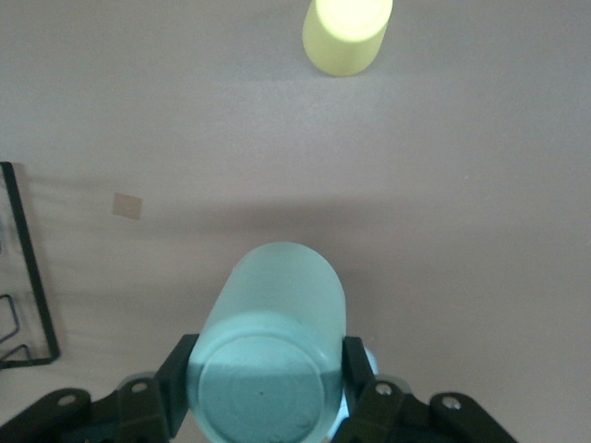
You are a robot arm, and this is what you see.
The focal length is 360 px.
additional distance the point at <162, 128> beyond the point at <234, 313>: 9.1 inches
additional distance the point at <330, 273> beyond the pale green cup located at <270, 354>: 2.6 inches
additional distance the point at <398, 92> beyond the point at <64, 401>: 9.7 inches
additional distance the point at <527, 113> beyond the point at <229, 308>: 8.7 inches
